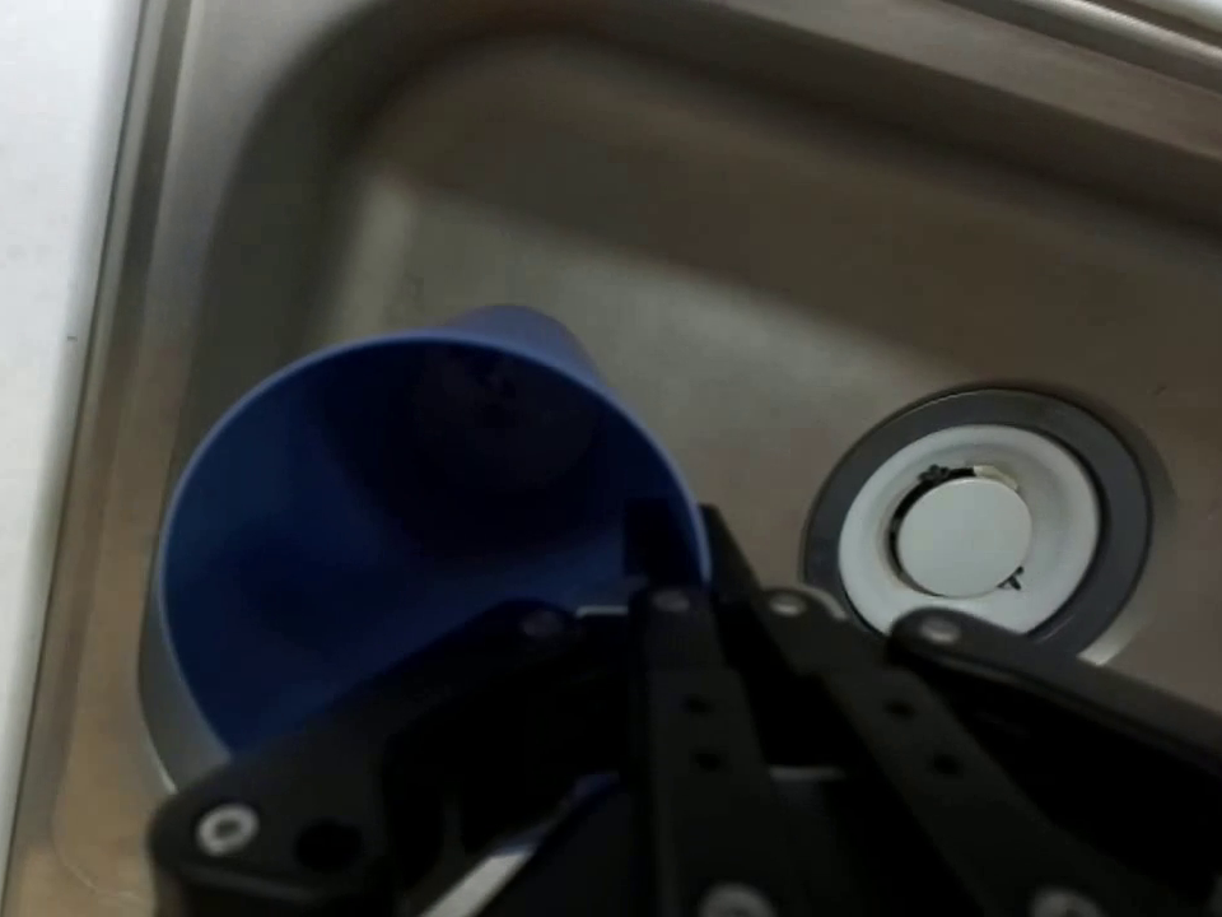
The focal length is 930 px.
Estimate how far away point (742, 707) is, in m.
0.098
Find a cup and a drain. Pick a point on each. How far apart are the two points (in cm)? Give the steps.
Cup: at (303, 522), depth: about 19.7 cm
Drain: at (964, 536), depth: about 54.4 cm
Gap across the image: about 30.9 cm
Depth gap = 54.4 - 19.7 = 34.7 cm
Distance = sqrt(gap across the image^2 + depth gap^2) = sqrt(30.9^2 + 34.7^2) = 46.5 cm
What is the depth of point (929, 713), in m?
0.097
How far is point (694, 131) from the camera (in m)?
0.431
